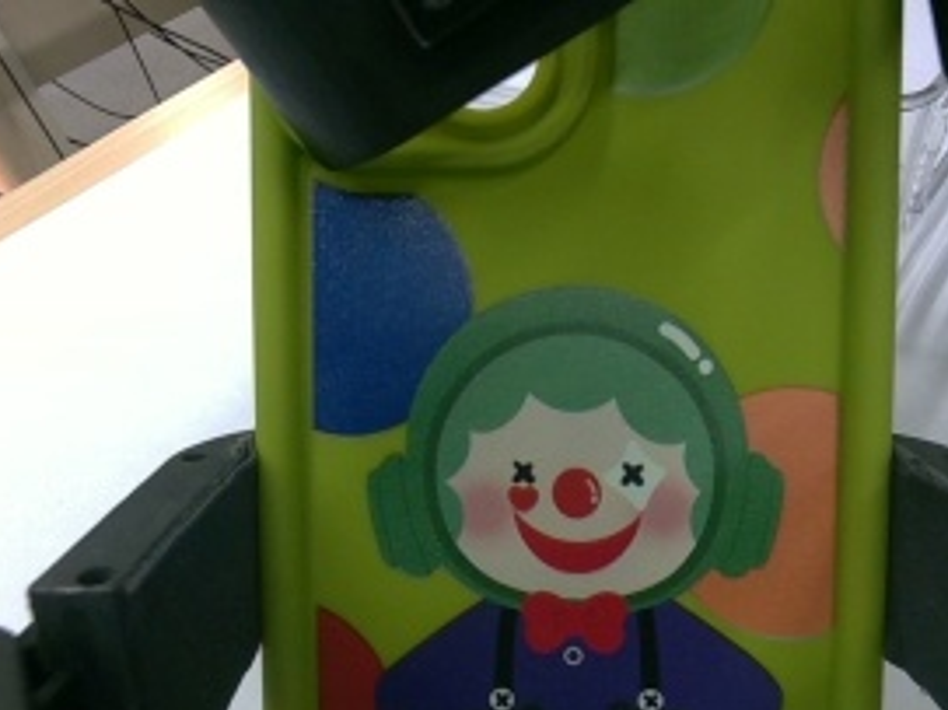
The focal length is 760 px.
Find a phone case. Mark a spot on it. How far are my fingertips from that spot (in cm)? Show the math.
Where the fingertips would meet: at (564, 470), depth ≈ 11.4 cm
Phone case: at (575, 313), depth ≈ 8.1 cm
Ahead = object depth - fingertip depth = 8.1 - 11.4 = -3.3 cm
Right of the fingertips ≈ -0.2 cm
Down from the fingertips ≈ -1.9 cm
Total distance = √(ahead² + right² + down²) = √((-3.3)² + (-0.2)² + (-1.9)²) = 3.8 cm
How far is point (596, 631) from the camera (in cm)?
8.3
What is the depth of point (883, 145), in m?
0.079
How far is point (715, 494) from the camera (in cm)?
8.2
